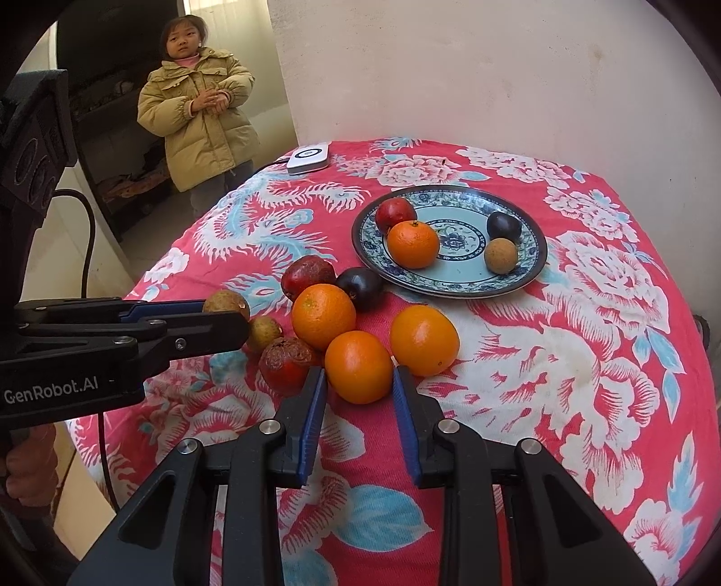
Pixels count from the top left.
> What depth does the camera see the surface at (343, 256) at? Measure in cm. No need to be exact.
Around 20cm.
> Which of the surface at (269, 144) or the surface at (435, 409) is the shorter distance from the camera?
That would be the surface at (435, 409).
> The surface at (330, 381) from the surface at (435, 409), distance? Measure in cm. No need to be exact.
Best guess: 5cm.
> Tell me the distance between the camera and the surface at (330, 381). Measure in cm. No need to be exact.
It's about 12cm away.
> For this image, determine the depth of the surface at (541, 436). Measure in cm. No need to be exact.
10cm from the camera.
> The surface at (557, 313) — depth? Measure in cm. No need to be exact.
14cm.
